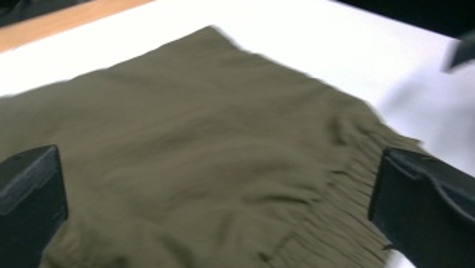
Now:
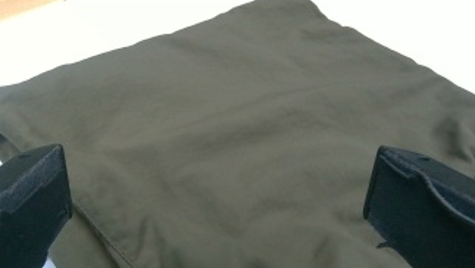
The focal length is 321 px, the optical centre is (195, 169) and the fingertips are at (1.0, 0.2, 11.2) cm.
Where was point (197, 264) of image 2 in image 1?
[114, 241]
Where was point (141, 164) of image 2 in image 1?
[74, 171]
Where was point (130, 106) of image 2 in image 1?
[65, 126]
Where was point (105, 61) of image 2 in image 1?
[43, 91]
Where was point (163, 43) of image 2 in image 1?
[100, 76]
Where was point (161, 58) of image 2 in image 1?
[95, 87]
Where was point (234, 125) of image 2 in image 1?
[157, 135]
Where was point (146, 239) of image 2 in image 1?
[70, 225]
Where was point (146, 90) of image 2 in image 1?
[80, 113]
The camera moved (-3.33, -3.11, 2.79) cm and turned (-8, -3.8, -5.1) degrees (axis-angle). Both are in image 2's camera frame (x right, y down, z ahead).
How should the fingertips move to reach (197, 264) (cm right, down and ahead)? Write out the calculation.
In image 1: (114, 241)
Lens distortion: small
With the camera's turn undone = (114, 241) rotated by (8, 3.8, 5.1) degrees = (134, 188)
Disparity in y = 188 − 264 = -76 px
Pixels from centre = 188 − 169 = 19 px
Depth = (focal length × move down − pixels from centre × move ahead) / disparity = (321 × (-3.11) − 19 × 2.79) / (-76) = (-998.31 − 53.01) / (-76) = -1051.32 / (-76) = 13.8 cm
Right of the camera = (x − centre x) × depth / focal length = (197 − 195) × 13.8 / 321 = 0.1 cm
Down from the camera = (y − centre y) × depth / focal length = (264 − 169) × 13.8 / 321 = 4.1 cm
Offset = (right, down, depth) − fingertips = (0.1, 4.1, 13.8) − (1.0, 0.2, 11.2) = (-0.9, 3.9, 2.6) cm
If I closed now, would that point be between the fingertips? no
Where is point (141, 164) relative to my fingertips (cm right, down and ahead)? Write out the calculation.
In image 1: (74, 171)
Lens distortion: small
With the camera's turn undone = (74, 171) rotated by (8, 3.8, 5.1) degrees = (99, 117)
Disparity in y = 117 − 164 = -47 px
Pixels from centre = 117 − 169 = -52 px
Depth = (focal length × move down − pixels from centre × move ahead) / disparity = (321 × (-3.11) − (-52) × 2.79) / (-47) = (-998.31 − (-145.08)) / (-47) = -853.23 / (-47) = 18.2 cm
Right of the camera = (x − centre x) × depth / focal length = (141 − 195) × 18.2 / 321 = -3.1 cm
Down from the camera = (y − centre y) × depth / focal length = (164 − 169) × 18.2 / 321 = -0.3 cm
Offset = (right, down, depth) − fingertips = (-3.1, -0.3, 18.2) − (1.0, 0.2, 11.2) = (-4.1, -0.5, 7.0) cm
If I closed now, would that point be between the fingertips? no
